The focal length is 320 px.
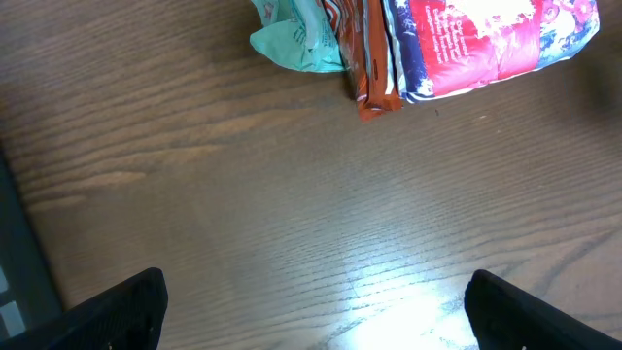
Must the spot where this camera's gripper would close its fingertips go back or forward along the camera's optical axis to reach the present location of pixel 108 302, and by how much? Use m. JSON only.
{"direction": "back", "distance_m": 0.021}

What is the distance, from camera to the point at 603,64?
0.253 meters

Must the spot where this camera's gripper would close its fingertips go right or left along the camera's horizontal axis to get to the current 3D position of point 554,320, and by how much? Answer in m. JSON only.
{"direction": "right", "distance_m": 0.050}

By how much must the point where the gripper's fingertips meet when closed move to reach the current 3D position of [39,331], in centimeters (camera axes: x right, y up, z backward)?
(-5.3, 0.3, 3.4)

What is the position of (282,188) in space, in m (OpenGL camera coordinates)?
(-0.026, -0.011, -0.272)

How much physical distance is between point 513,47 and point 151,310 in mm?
252

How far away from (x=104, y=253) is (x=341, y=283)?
216 millimetres

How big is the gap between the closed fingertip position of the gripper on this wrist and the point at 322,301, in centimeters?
19.8

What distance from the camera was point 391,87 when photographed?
23.8 centimetres

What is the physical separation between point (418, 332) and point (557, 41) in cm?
24.8

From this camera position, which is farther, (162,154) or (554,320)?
(162,154)

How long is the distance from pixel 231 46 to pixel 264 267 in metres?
0.193

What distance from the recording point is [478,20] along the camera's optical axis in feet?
0.679

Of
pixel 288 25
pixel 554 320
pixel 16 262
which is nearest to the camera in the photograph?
pixel 554 320

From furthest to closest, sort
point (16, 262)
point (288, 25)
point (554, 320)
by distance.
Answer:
point (16, 262) > point (288, 25) > point (554, 320)

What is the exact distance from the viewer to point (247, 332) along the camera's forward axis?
28.2 cm

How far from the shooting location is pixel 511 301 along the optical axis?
2.93 inches

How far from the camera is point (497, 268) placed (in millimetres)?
268

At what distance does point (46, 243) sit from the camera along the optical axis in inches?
11.26

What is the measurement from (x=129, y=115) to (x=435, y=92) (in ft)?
0.832

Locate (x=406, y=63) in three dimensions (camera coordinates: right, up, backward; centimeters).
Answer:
(6.5, 7.7, -21.7)

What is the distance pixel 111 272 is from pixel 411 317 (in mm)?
272

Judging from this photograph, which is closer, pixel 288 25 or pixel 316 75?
pixel 288 25

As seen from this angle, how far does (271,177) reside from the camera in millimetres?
272

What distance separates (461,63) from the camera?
0.212 m

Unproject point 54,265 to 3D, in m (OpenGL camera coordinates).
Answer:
(-0.237, -0.083, -0.287)

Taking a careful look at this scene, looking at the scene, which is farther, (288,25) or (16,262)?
(16,262)
